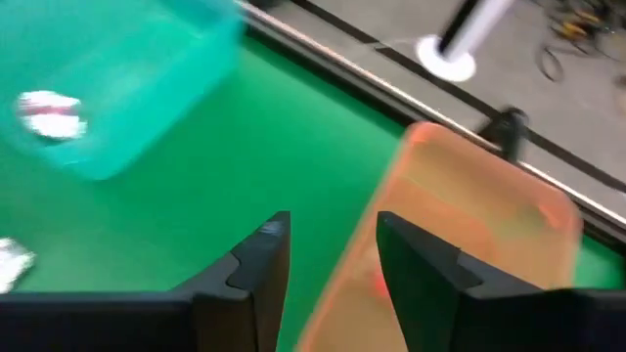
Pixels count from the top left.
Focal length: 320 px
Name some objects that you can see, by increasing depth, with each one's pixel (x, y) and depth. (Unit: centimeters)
1. silver foil packet: [50, 114]; 25.0 cm
2. orange plastic bin: [448, 186]; 27.0 cm
3. teal plastic bin: [136, 67]; 29.2 cm
4. black clamp: [508, 130]; 29.6 cm
5. white round base pole: [448, 57]; 153.4 cm

